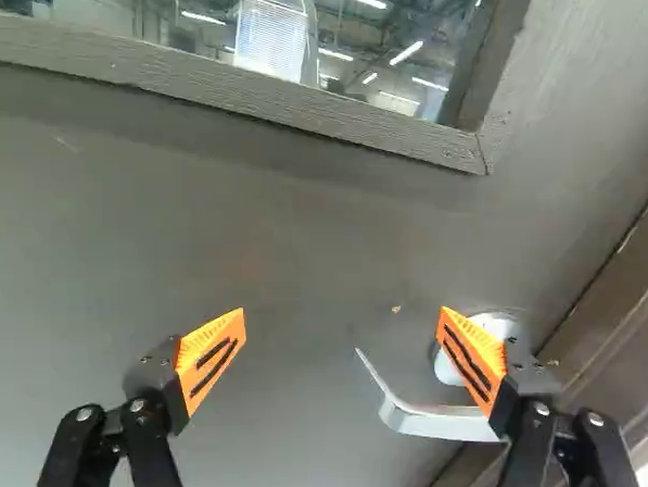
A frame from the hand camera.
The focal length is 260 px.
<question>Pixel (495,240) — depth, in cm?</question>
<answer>Approximately 18.3 cm.</answer>
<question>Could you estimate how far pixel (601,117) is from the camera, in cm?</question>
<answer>15.3 cm from the camera.</answer>
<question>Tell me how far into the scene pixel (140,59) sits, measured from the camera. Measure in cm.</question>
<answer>13.4 cm.</answer>
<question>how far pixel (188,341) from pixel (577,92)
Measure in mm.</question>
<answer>266 mm or so.</answer>
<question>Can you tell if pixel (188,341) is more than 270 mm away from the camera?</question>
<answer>no</answer>
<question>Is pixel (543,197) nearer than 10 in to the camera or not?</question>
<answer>yes</answer>
